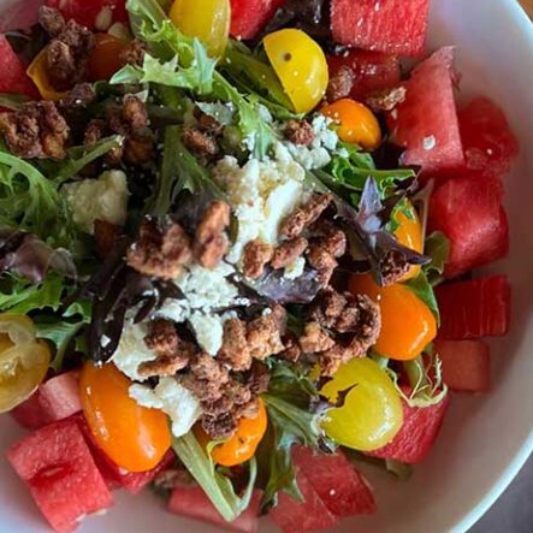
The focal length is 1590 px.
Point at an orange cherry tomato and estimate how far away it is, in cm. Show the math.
Pixel: (122, 420)
Edges: (83, 366), (155, 466)
Apparent span = √((155 − 83)² + (466 − 366)²) = 123 px
Actual span ≈ 3.2 cm
Depth = focal length × actual span / apparent span = 1590 × 3.2 / 123 = 41.4 cm
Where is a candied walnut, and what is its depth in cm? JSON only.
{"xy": [34, 130], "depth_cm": 40.7}
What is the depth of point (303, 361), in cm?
42.4
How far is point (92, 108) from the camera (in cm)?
42.4
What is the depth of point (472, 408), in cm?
45.4
